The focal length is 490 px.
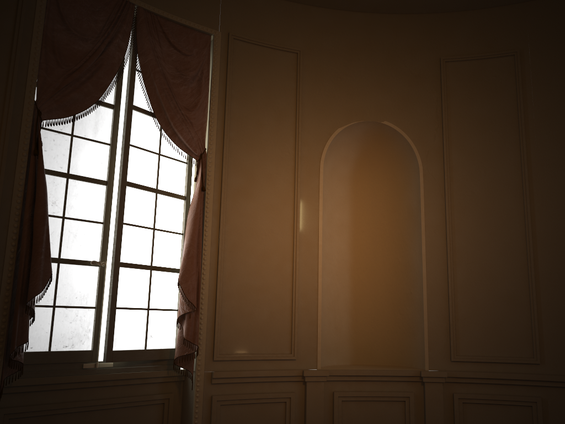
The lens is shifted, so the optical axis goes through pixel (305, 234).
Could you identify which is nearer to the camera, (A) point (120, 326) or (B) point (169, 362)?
(A) point (120, 326)

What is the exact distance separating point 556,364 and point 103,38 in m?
4.35

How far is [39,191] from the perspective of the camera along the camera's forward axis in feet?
10.2

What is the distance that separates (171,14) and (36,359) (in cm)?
286

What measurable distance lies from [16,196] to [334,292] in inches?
107

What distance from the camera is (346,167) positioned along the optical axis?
16.1ft

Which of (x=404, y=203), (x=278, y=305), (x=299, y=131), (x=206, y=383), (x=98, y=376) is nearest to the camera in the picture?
(x=98, y=376)

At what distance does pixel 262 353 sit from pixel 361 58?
9.45ft

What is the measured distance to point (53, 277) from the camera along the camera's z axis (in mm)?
3417

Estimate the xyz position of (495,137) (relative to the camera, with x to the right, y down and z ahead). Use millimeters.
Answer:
(1730, -881, 4454)

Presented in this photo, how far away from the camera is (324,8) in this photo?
4.72m

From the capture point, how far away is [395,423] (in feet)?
13.5

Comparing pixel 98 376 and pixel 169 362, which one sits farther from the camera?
pixel 169 362

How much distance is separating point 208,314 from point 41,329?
3.83 ft

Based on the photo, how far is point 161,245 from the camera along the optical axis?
12.9 feet

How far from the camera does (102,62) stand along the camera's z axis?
11.8 ft

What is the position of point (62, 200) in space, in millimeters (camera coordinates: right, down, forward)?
(-1748, -248, 3520)

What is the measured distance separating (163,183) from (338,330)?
207 cm

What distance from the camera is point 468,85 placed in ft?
15.1

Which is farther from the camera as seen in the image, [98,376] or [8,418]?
[98,376]

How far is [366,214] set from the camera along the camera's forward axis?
489cm

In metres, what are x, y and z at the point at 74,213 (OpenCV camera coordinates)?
(-1.68, -0.15, 3.56)

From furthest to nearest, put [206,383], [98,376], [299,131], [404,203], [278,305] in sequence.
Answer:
1. [404,203]
2. [299,131]
3. [278,305]
4. [206,383]
5. [98,376]
